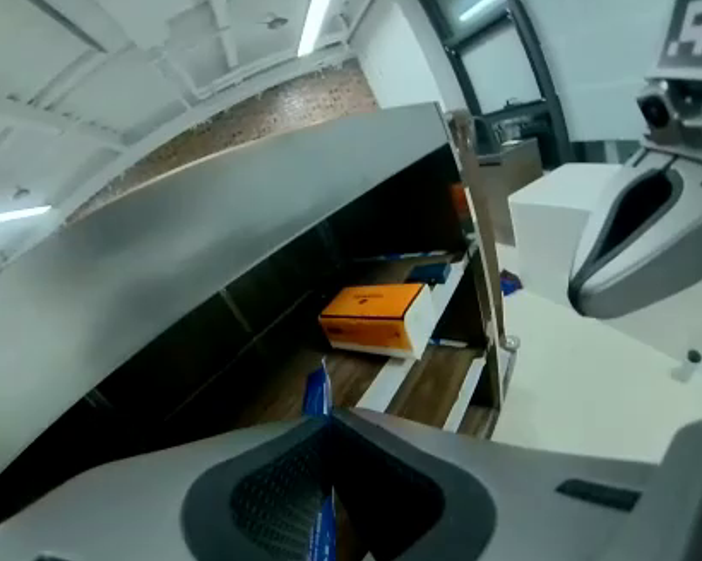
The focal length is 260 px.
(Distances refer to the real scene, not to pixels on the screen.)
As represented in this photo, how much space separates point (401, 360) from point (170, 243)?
1.034ft

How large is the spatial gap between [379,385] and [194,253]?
0.912 feet

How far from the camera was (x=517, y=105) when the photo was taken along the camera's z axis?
6.523 ft

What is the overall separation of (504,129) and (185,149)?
139.19 inches

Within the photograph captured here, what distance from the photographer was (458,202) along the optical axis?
19.72 inches

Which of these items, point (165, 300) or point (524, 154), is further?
point (524, 154)

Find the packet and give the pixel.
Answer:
[324,515]

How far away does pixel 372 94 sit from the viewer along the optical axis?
10.993 feet

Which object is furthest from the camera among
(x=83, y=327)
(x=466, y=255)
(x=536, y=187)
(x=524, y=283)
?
(x=524, y=283)

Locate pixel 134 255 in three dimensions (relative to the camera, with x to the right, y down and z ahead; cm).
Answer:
(-11.3, -1.4, 10.9)

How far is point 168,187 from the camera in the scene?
122 millimetres

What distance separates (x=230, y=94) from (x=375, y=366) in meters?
3.741

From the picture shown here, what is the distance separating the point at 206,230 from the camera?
13.9 cm

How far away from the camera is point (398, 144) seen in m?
0.298

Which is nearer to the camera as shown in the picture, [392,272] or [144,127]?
[392,272]

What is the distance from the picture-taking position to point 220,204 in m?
0.145

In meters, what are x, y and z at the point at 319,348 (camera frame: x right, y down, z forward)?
(-0.056, 0.122, 0.453)

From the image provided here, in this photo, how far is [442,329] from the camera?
736 mm
